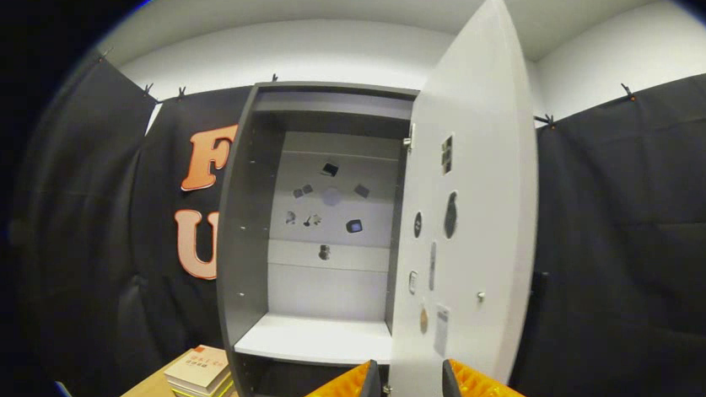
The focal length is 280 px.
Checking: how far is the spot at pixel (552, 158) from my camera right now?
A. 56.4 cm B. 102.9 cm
B.
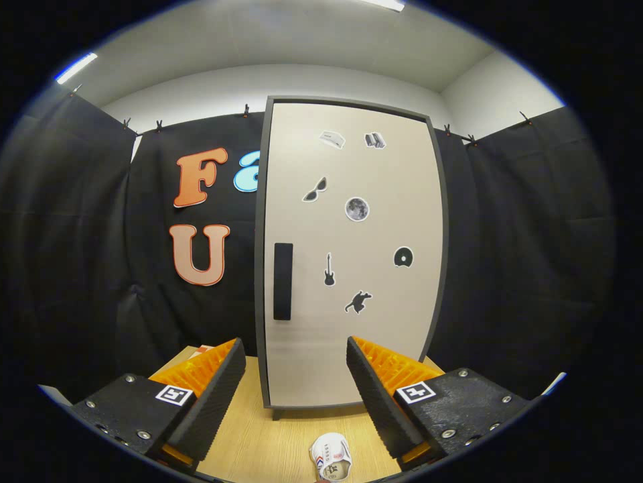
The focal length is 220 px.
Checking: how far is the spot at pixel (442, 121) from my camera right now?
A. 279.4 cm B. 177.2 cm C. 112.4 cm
C.
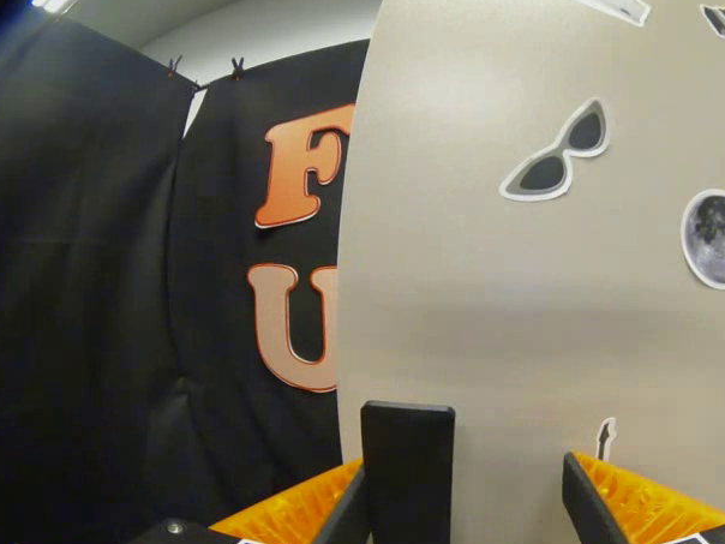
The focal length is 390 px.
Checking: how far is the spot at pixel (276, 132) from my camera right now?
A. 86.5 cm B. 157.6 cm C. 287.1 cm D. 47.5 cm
A.
